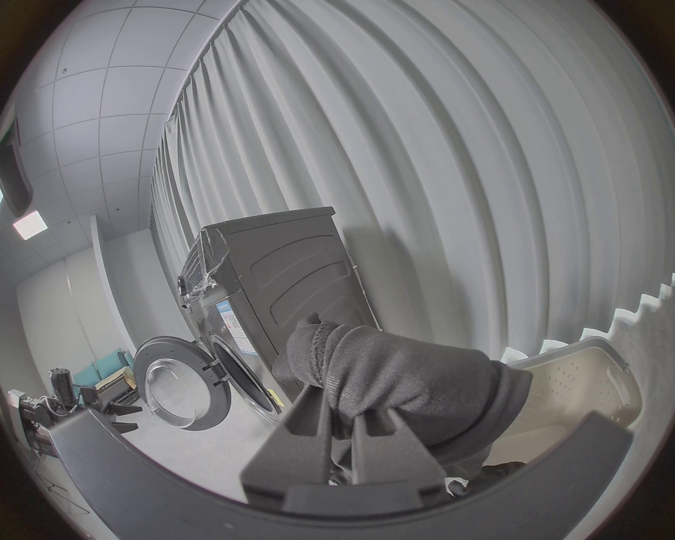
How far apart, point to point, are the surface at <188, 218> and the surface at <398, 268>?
about 174.3 cm
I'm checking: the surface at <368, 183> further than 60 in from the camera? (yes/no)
no
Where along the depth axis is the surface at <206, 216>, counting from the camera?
about 123.8 cm
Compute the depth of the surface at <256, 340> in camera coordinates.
about 28.1 cm
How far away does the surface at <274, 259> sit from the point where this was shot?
about 35.6 cm
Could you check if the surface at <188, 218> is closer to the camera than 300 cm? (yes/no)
yes
